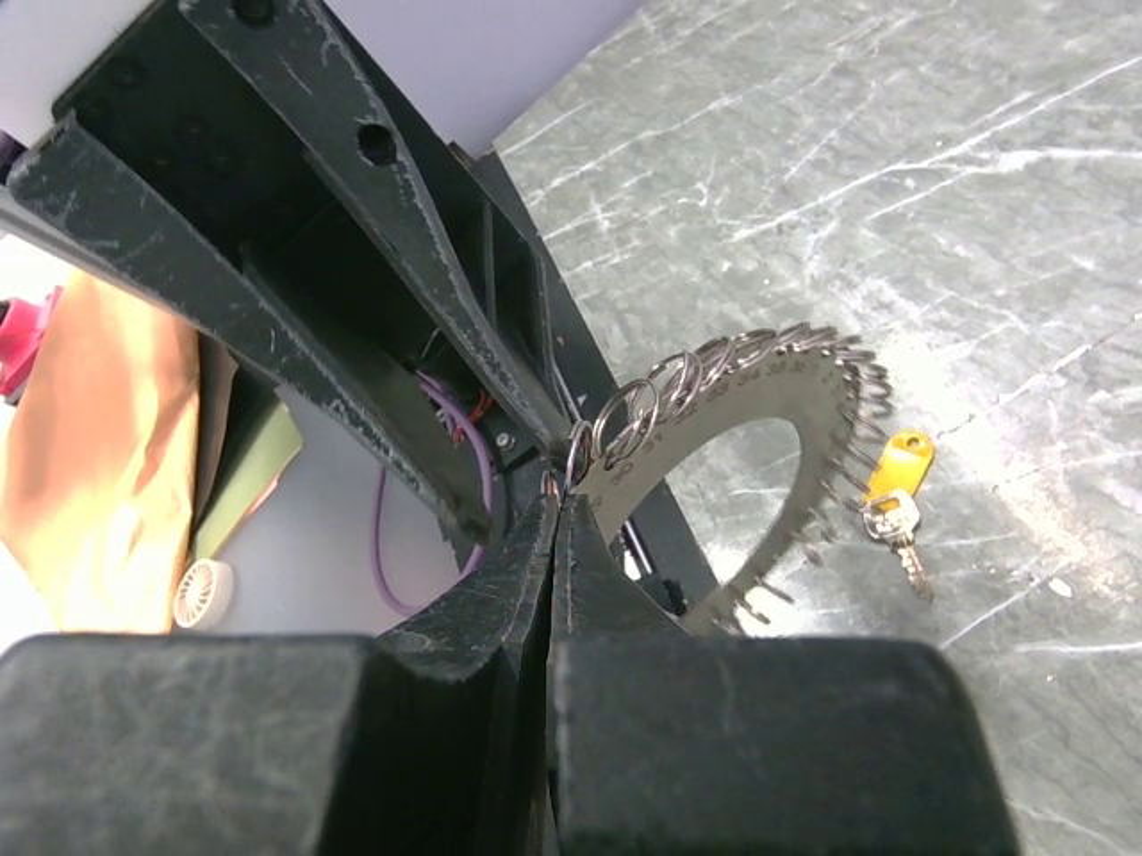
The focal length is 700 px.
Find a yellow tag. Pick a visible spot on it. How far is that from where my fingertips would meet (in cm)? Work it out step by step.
Where the fingertips would meet: pixel (558, 512), depth ≈ 14.9 cm
Yellow tag: pixel (905, 459), depth ≈ 34.9 cm
Ahead = object depth − fingertip depth = 34.9 − 14.9 = 20.0 cm
Right of the fingertips ≈ 16.6 cm
Down from the fingertips ≈ -0.1 cm
Distance = √(ahead² + right² + down²) = √(20.0² + 16.6² + (-0.1)²) = 26.0 cm
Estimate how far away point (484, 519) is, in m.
0.162
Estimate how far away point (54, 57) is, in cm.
14.0
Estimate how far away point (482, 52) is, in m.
0.658
